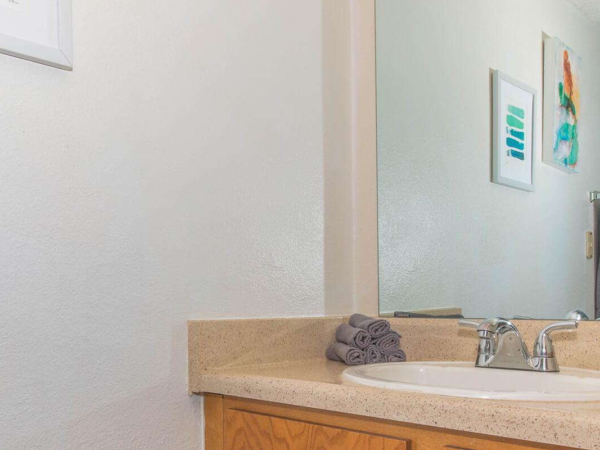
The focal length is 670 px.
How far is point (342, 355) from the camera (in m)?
1.490
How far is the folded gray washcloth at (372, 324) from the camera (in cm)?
153.5
